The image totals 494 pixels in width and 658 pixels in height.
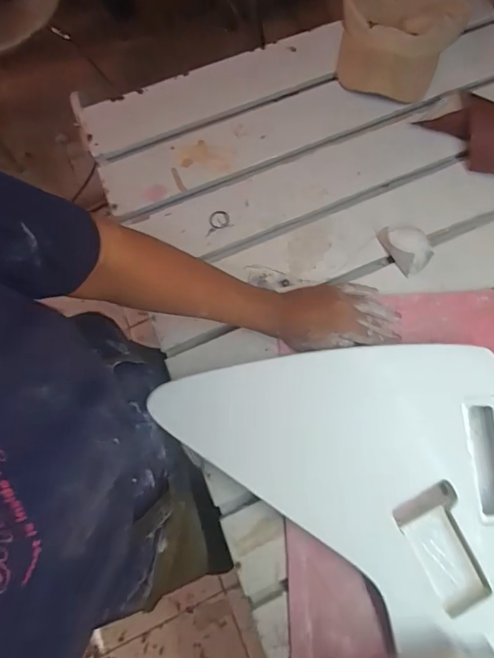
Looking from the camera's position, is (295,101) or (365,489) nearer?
(365,489)

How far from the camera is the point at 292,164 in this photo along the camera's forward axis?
0.628 meters

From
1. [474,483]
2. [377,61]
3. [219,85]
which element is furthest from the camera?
[219,85]

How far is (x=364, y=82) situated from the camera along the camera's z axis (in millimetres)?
630

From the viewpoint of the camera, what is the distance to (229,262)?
62.3 centimetres

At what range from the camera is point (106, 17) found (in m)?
1.621

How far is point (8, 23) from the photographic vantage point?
124.3 cm

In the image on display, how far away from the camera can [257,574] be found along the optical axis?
0.561 meters

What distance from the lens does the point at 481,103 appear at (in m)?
0.538

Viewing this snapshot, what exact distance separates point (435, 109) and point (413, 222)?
0.571ft

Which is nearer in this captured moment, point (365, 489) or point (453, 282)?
point (365, 489)

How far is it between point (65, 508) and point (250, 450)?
0.754 feet

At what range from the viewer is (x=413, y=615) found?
46.9 centimetres

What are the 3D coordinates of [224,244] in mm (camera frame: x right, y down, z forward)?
(-25, -123, 633)

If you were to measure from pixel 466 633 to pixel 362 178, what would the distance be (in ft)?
1.832

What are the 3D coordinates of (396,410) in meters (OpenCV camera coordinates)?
(0.184, 0.096, 0.520)

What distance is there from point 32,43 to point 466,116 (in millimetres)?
1621

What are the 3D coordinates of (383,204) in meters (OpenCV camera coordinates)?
(0.201, -0.182, 0.599)

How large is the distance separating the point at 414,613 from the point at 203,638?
1.023 metres

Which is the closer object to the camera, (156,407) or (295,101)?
(156,407)

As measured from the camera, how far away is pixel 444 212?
58.8cm

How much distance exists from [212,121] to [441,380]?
50.4 centimetres

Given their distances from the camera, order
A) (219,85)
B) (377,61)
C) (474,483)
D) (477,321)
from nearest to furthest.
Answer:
(474,483), (477,321), (377,61), (219,85)
